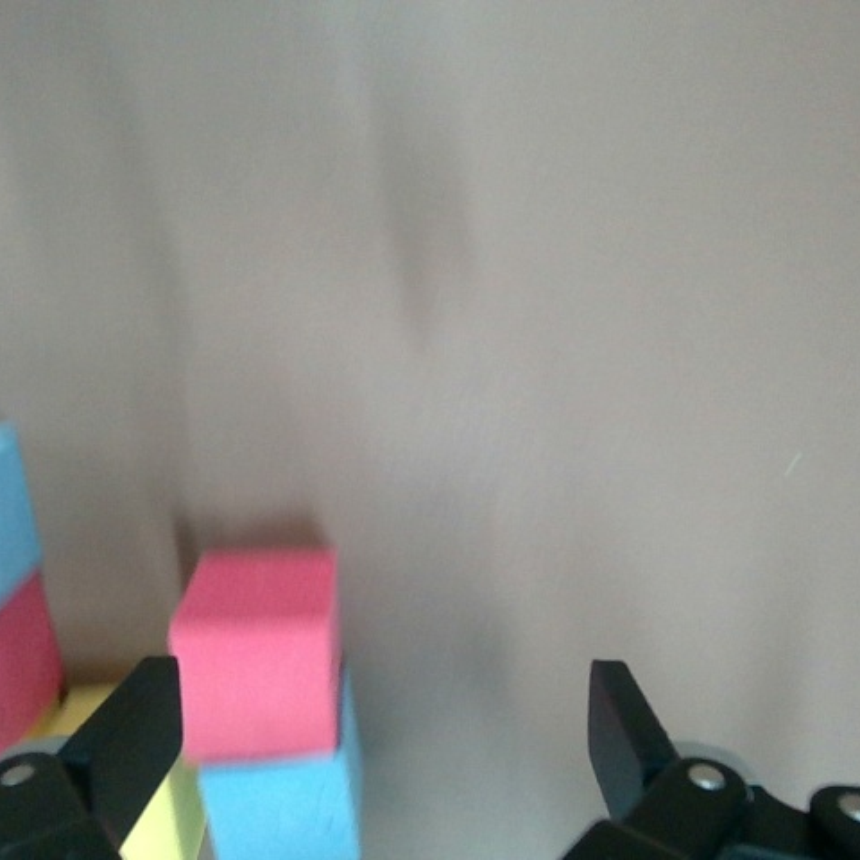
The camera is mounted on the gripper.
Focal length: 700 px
The forward offset of the pink block located at (x=253, y=636) from the gripper's fingertips along the gripper's pointing direction is 7.6 cm.
The left-right offset of the pink block located at (x=253, y=636) with respect to the end effector is 5.1 cm to the left.
